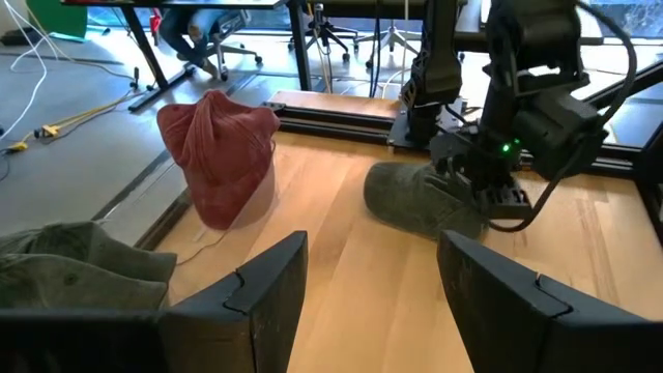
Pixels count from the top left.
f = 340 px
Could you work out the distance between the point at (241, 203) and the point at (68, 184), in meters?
about 2.145 meters

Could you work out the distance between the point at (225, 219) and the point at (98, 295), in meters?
about 0.246 meters

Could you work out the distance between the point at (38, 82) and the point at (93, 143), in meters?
about 1.564 meters

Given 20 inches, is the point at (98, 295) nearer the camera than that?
yes

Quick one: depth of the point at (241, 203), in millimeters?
about 525 millimeters

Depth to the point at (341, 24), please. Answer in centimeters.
about 322.3 centimeters

